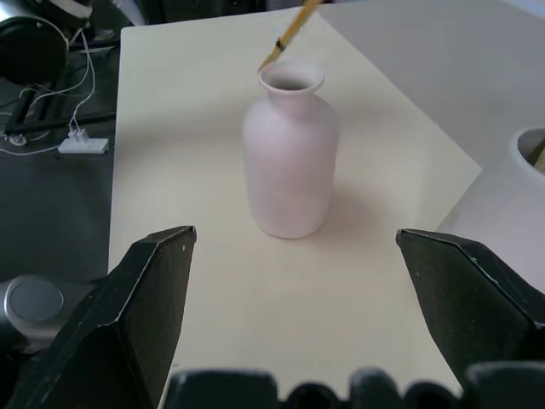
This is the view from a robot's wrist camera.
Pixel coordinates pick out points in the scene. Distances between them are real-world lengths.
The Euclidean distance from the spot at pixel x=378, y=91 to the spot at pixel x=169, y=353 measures 19.3 in.
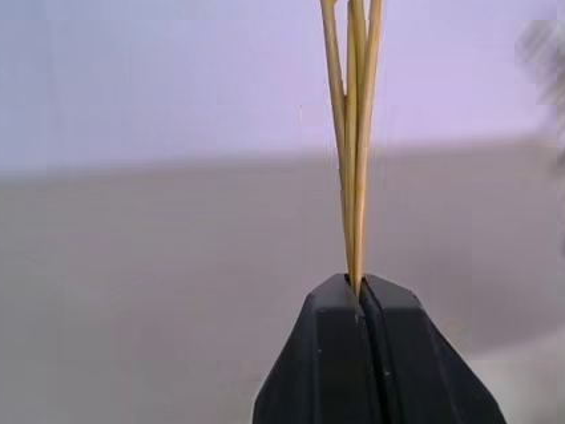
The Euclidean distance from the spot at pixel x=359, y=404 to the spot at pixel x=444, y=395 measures 0.4 in.
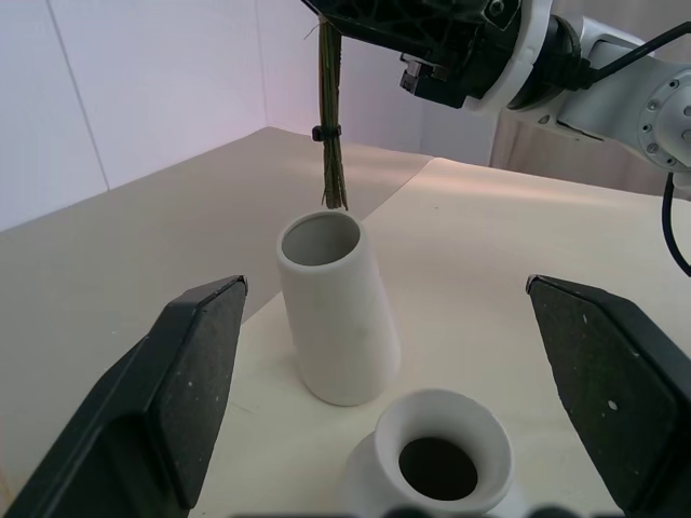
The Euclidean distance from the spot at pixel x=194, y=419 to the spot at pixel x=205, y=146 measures 30.7 in.
